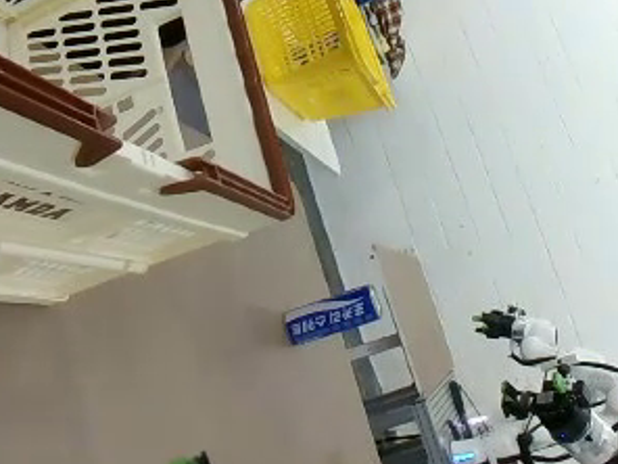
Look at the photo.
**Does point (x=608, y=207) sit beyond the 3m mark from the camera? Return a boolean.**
True

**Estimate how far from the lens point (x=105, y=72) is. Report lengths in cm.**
Close to 56.4cm.

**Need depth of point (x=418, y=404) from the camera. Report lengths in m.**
I'd estimate 2.749m.

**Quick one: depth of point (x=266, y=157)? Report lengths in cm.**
I'd estimate 50.6cm.

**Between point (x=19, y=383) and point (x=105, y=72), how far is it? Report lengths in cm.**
That's roughly 24.3cm.

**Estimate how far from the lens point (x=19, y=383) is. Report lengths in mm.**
I'd estimate 482mm.

